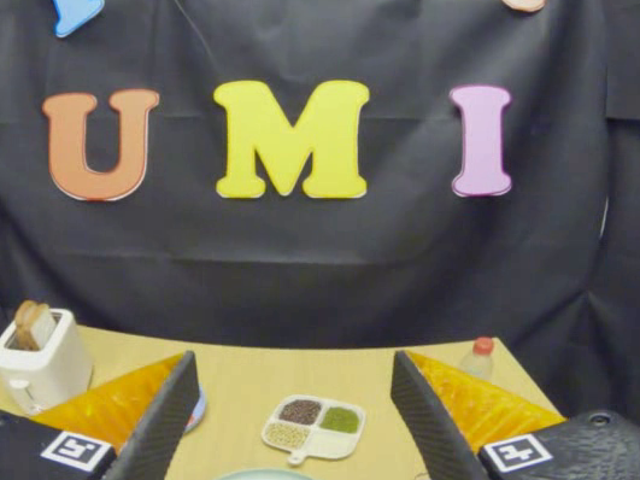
Operator: camera-to-wooden table seen at column 250, row 374 minus camera-to-small bottle seen at column 479, row 358? A rough figure will do.
Robot: 9 inches
Operator: Please compute the straight-line distance between the small bottle seen at column 479, row 358 and the white toaster seen at column 41, row 358. A rough figure will do.
Robot: 26 inches
Operator: Depth-wise, pixel column 538, row 226 or the white toaster seen at column 41, row 358: which comes first?
Robot: The white toaster seen at column 41, row 358
Operator: Pixel column 522, row 210 — depth? A rough figure will do.
Robot: 36 inches
Operator: how far away is pixel column 59, row 393 from the camera in this shot
A rough figure will do.
Robot: 19 inches
Operator: distance camera pixel column 371, row 4
A rough figure will do.
Robot: 29 inches
Operator: How far is pixel column 520, row 340 from me, looking through this camera? A rough figure will do.
Robot: 40 inches
Operator: What's the distance from my viewpoint to pixel column 458, row 355? A rough figure will do.
Robot: 32 inches
